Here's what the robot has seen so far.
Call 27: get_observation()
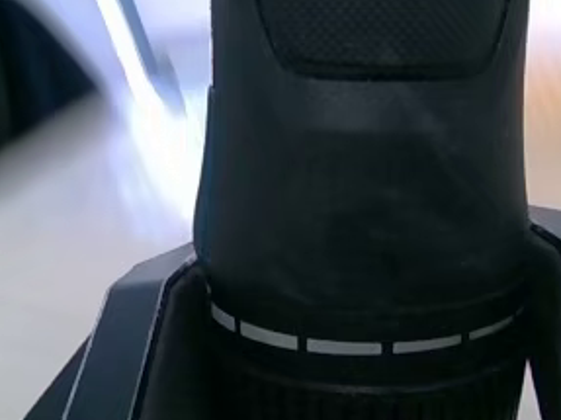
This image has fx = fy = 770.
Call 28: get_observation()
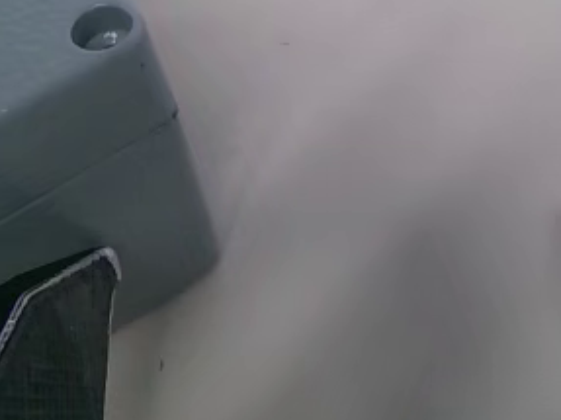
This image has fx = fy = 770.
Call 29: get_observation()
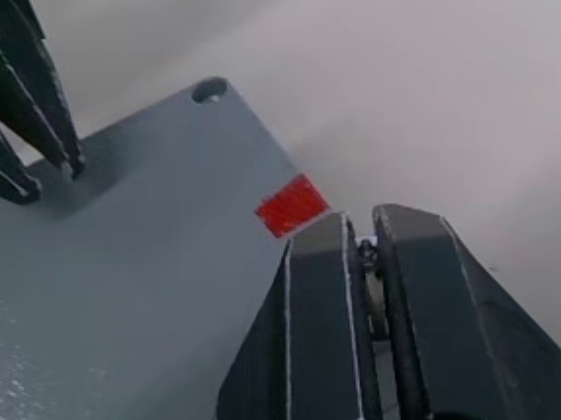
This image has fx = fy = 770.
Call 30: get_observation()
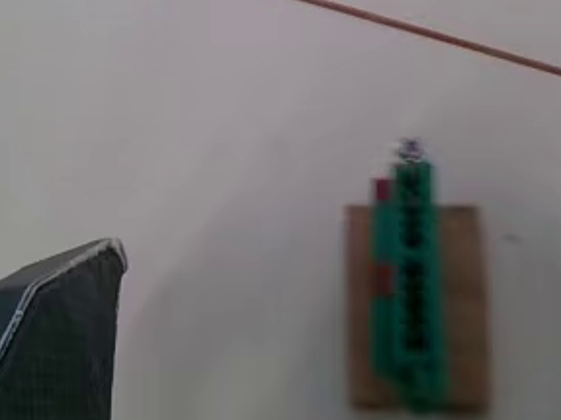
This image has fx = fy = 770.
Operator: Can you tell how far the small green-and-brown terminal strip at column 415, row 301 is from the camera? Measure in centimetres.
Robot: around 12 centimeters
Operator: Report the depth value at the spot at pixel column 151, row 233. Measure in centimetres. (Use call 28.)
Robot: around 11 centimeters
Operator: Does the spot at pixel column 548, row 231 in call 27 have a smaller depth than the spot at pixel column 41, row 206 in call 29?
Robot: yes
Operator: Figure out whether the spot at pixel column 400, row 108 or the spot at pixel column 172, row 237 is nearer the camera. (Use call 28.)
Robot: the spot at pixel column 172, row 237
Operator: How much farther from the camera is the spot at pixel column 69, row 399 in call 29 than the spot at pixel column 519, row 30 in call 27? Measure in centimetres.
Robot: 4 centimeters
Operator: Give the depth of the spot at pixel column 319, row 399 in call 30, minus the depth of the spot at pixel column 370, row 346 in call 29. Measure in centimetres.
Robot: 5 centimeters
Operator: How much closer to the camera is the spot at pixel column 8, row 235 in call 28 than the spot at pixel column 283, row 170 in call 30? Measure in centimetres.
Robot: 6 centimeters
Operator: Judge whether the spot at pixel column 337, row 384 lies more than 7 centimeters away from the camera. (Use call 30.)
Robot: yes
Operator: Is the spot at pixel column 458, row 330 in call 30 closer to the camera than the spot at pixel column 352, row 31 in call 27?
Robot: no
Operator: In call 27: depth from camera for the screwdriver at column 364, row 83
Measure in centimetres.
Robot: around 7 centimeters
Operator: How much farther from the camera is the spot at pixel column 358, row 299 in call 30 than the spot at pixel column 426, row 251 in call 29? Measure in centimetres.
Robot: 5 centimeters
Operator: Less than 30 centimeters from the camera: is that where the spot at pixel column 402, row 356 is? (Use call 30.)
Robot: yes
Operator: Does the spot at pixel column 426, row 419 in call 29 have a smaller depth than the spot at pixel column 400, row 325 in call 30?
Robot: yes
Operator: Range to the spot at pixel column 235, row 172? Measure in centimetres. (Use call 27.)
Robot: around 8 centimeters
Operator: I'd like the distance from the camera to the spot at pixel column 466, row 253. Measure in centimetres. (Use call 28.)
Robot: around 13 centimeters
